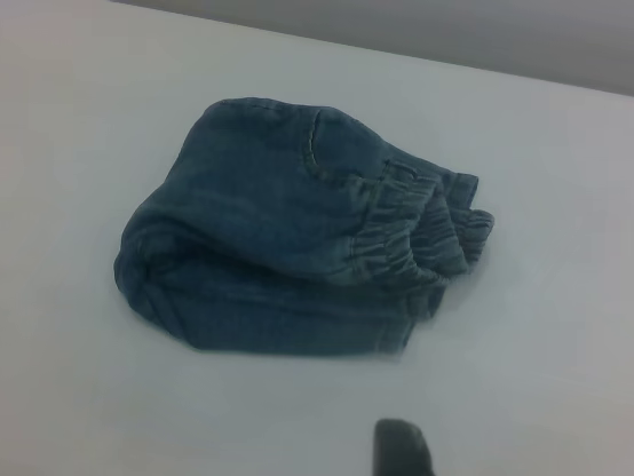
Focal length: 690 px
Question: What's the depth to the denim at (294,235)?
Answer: 51.0 cm

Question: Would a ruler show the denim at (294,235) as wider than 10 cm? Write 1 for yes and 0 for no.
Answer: 1

